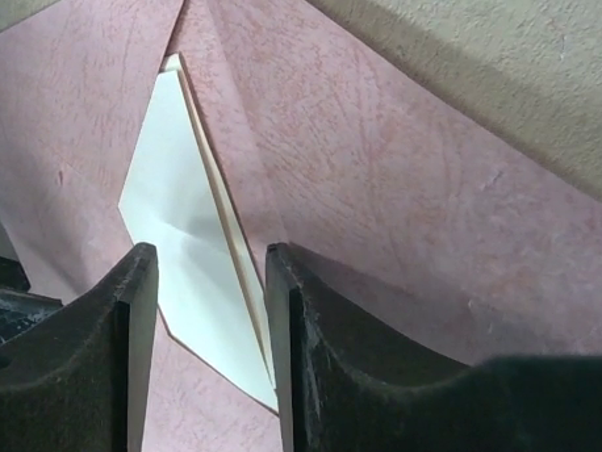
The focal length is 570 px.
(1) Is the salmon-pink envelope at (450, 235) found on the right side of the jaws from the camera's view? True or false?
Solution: True.
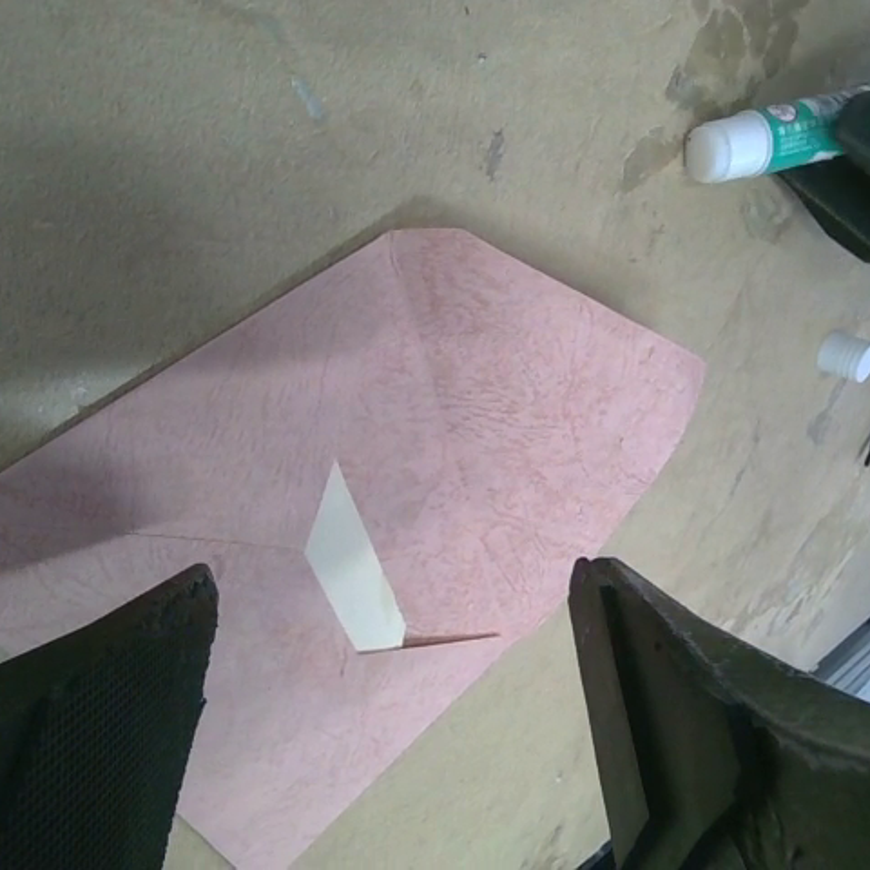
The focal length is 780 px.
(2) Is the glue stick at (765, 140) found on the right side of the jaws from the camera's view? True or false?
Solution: True.
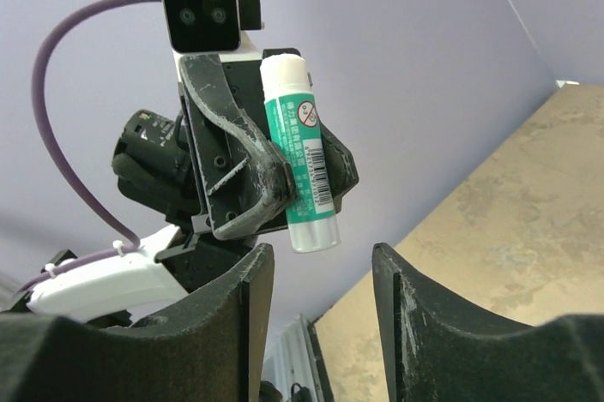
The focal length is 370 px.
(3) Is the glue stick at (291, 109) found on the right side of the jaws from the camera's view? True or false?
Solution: False.
